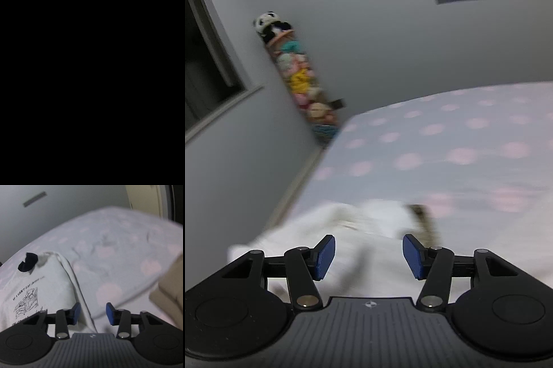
Depth of the white T-shirt near column 50, row 283 from the viewer? (Unit: centimeters) approximately 32.9 cm
depth check: the surface at column 90, row 273 beyond the surface at column 16, row 234? True or false? false
What's the depth of the surface at column 66, row 214 in this frame? (Unit: centimeters) approximately 161.6 cm
Depth of the surface at column 5, row 285 from the viewer? (Unit: centimeters) approximately 46.9 cm
How much further away from here is the surface at column 141, row 206 than the surface at column 70, row 270? (Unit: centimeters) approximately 118.6 cm
